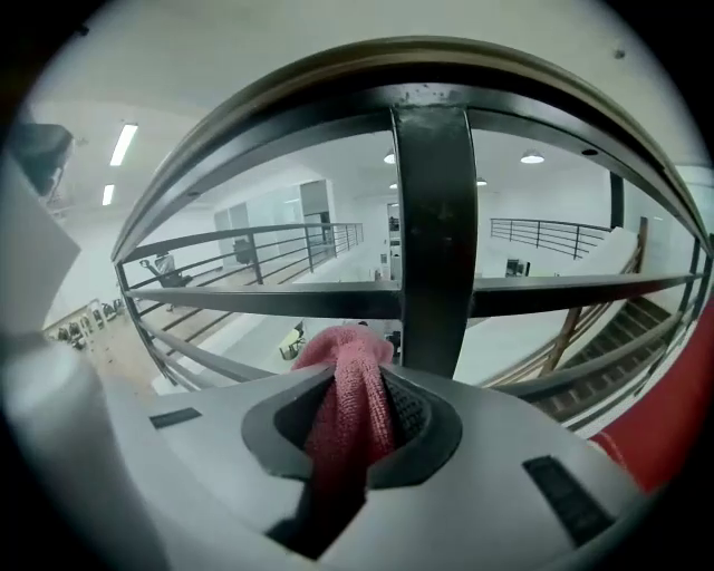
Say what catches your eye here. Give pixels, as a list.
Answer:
- black upright post (435,224)
- top rail (368,65)
- cloth (351,407)

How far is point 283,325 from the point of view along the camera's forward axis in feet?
6.30

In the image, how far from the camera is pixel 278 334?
1817 mm
